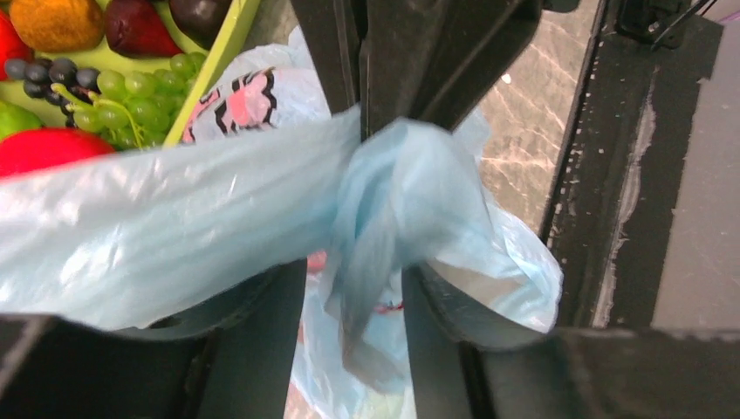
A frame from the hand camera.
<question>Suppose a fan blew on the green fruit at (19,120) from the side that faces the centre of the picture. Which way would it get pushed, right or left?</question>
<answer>left</answer>
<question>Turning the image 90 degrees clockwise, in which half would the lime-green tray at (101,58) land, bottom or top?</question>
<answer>top</answer>
